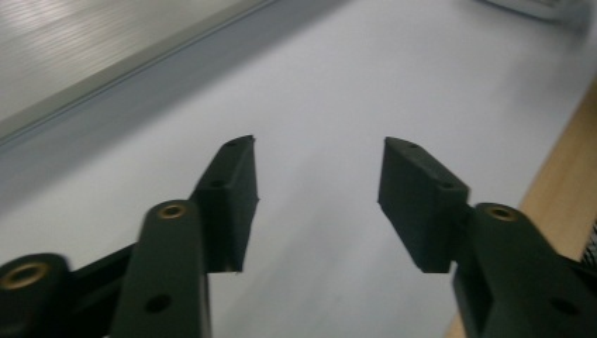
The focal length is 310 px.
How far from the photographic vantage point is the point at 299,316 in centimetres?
13.7

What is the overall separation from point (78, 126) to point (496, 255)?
21.9 cm

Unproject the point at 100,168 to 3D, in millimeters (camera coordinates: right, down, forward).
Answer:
(-111, -1, 171)

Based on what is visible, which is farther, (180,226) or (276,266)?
(276,266)

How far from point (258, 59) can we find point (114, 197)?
0.451ft

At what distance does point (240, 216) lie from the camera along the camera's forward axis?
8.7 centimetres

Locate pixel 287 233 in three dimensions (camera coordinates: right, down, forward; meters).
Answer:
(-0.006, 0.033, 0.158)

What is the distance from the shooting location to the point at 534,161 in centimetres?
19.7

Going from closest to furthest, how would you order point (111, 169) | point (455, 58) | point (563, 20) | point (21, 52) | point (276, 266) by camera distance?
point (276, 266) → point (111, 169) → point (21, 52) → point (455, 58) → point (563, 20)

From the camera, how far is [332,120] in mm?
203

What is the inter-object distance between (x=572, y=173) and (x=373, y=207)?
14.1cm

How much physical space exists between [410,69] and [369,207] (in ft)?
0.424

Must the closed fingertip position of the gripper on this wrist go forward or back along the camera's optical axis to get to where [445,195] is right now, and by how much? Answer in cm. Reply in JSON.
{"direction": "back", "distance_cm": 3.4}

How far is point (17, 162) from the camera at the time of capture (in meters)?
0.169

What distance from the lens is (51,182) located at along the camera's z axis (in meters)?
0.164

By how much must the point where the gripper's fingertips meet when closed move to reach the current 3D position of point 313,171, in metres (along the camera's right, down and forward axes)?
(-0.001, -0.001, 0.069)

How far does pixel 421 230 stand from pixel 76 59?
0.741 ft

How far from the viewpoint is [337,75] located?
0.746 ft

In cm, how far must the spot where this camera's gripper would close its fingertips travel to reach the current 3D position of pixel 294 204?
5.9

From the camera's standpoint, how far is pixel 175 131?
0.189 meters

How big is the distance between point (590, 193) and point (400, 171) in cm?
18.0

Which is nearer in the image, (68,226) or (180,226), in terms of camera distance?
(180,226)

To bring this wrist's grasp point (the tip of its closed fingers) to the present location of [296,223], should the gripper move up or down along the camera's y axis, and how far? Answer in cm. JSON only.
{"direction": "down", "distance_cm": 2.6}

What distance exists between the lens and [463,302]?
0.069m

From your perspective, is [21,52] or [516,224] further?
[21,52]

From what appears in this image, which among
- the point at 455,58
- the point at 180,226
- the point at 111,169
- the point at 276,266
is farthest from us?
the point at 455,58

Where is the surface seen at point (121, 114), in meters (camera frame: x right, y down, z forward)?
(-0.112, -0.035, 0.193)
